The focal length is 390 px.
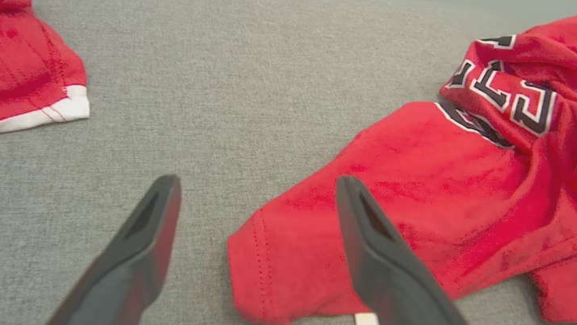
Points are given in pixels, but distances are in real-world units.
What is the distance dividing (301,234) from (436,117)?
138 millimetres

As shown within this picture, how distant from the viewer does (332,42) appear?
331 mm

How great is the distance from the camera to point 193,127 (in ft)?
0.75

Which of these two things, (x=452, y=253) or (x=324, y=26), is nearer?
(x=452, y=253)

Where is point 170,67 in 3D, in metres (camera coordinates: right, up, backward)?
(-0.080, 0.065, -0.259)

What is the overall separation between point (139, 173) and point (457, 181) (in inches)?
6.93

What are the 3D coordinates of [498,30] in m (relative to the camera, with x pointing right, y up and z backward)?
(0.222, 0.141, -0.439)

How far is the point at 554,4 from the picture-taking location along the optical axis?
95.3cm

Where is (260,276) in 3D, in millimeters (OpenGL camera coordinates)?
(-12, -48, -163)

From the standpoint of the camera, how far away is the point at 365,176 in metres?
0.22

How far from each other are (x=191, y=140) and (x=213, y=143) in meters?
0.01

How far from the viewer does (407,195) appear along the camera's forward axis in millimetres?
220

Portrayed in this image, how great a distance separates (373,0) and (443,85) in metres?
0.17

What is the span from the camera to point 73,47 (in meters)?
0.25

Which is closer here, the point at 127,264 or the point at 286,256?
the point at 127,264

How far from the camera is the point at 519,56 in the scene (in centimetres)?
28.4

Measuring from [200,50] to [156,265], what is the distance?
227 mm

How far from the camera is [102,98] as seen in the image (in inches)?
8.88

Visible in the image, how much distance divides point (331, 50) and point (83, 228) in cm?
23.1

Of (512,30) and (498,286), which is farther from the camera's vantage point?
(512,30)

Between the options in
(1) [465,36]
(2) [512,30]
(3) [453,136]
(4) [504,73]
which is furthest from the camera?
(2) [512,30]

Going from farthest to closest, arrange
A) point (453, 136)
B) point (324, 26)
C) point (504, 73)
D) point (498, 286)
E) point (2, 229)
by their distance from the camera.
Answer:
point (324, 26) → point (504, 73) → point (453, 136) → point (498, 286) → point (2, 229)

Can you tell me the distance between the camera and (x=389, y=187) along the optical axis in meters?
0.22
